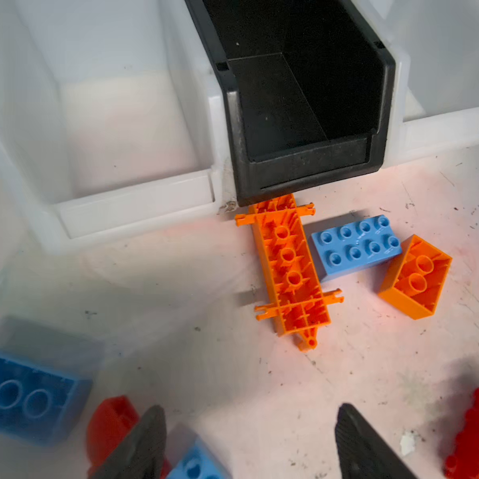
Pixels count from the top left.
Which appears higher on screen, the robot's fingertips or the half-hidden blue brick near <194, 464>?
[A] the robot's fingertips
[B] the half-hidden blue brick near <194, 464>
[A] the robot's fingertips
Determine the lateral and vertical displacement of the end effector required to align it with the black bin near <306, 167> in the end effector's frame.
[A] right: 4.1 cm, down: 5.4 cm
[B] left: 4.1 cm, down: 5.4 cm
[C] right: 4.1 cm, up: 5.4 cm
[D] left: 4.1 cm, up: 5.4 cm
[C] right: 4.1 cm, up: 5.4 cm
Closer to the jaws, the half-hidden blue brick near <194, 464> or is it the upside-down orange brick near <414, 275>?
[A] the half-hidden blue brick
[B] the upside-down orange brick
[A] the half-hidden blue brick
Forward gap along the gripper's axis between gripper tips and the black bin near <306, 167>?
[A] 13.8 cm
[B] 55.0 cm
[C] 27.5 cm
[A] 13.8 cm
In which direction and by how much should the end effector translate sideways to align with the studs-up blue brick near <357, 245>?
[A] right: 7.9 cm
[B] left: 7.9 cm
[A] right: 7.9 cm
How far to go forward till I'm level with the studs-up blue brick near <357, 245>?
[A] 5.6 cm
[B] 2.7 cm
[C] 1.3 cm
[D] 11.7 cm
[D] 11.7 cm
